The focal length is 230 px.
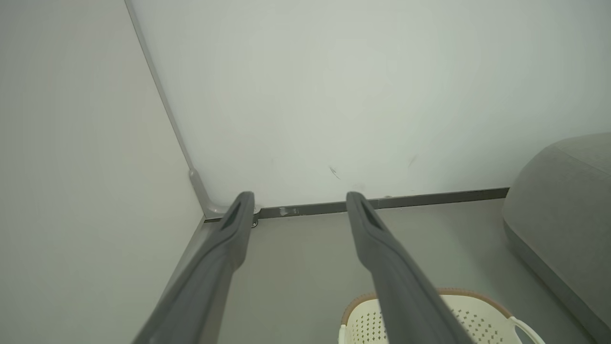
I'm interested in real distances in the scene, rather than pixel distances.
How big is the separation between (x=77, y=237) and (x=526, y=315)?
1018mm

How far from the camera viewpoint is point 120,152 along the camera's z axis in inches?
21.96

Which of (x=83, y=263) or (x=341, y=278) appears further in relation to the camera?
(x=341, y=278)

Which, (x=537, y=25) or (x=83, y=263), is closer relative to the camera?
(x=83, y=263)

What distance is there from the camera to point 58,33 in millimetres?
423

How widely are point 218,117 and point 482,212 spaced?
102.1 cm

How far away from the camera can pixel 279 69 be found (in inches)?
27.72

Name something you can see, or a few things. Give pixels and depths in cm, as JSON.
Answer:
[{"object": "basket", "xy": [477, 315], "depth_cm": 43.8}]

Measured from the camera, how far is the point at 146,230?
616 millimetres

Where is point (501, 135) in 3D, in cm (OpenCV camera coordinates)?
(67.9, -15.7, 78.0)

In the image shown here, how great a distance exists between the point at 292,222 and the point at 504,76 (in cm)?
86.0

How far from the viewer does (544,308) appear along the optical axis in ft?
1.772

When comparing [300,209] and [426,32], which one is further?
[300,209]

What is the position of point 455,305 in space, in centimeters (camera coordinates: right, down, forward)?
(30.4, 25.2, 45.8)

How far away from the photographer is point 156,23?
2.154ft

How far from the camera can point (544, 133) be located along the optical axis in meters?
0.768

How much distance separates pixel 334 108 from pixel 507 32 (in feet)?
1.729

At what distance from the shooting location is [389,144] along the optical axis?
81.0cm
